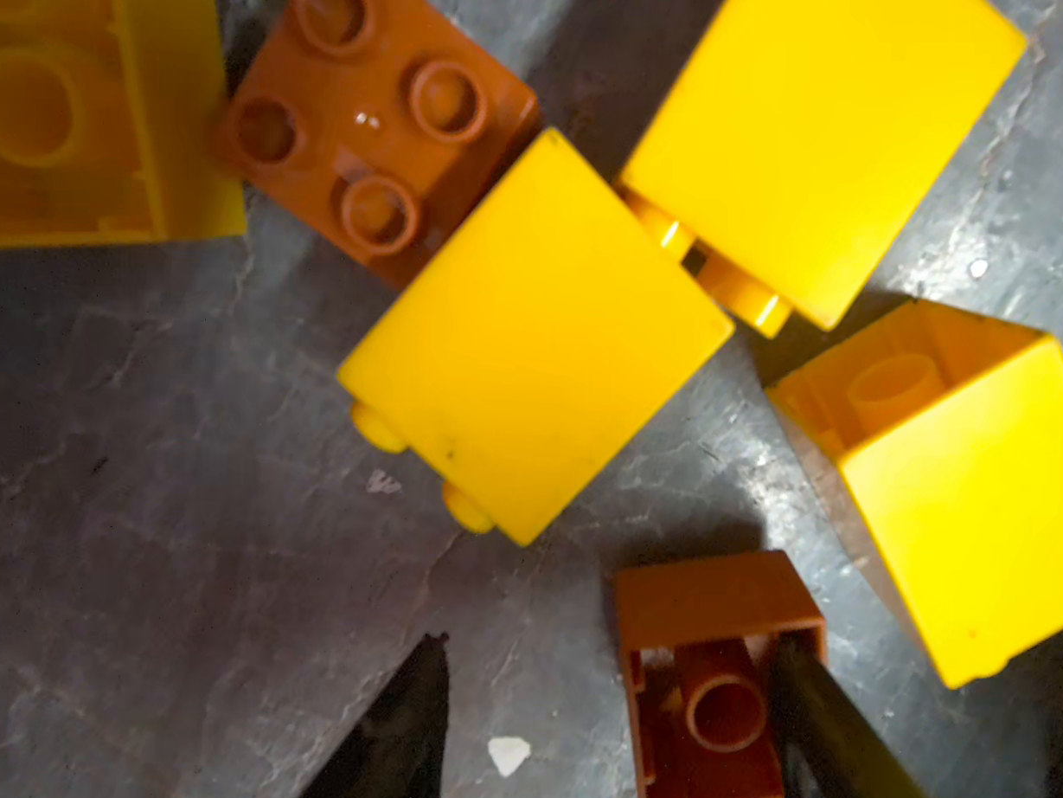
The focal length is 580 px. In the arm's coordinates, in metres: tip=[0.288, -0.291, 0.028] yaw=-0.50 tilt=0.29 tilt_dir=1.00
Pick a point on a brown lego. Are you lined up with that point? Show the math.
Brown lego: at (705, 614)
Going straight down, the gripper lands at: (602, 599)
Gap right in the image ≈ 0.017 m
Gap up in the image ≈ 0.007 m, after correcting for the viewing angle (in raw pixels, the point is below the landing spot)
Image right, in the arm's axes = (cos(yaw), sin(yaw)) = (cos(-0.50), sin(-0.50)) = (0.878, -0.479)
Image up, in the arm's axes = (-sin(yaw), cos(yaw)) = (0.479, 0.878)
Move = gap right * image right + gap up * image up = 0.017 * (0.878, -0.479) + 0.007 * (0.479, 0.878) = (0.018, -0.002) m
Target = tip + move = (0.288, -0.291) + (0.018, -0.002) = (0.306, -0.293) m
Length of the move = sqrt(0.018^2 + (-0.002)^2) = 0.018 m
Lined up (within 0.02 m)? 0.018 < 0.02, so yes
